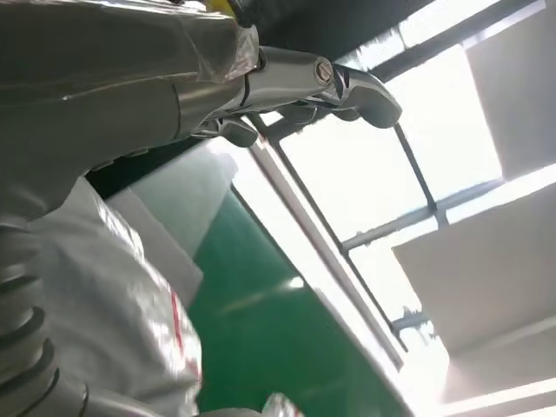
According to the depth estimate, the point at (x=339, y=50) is 28.8cm from the camera.
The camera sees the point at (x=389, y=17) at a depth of 27.1cm.
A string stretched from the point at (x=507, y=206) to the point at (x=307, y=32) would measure 274.1cm.
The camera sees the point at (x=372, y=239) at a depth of 314.2cm.
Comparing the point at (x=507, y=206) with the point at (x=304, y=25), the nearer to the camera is the point at (x=304, y=25).
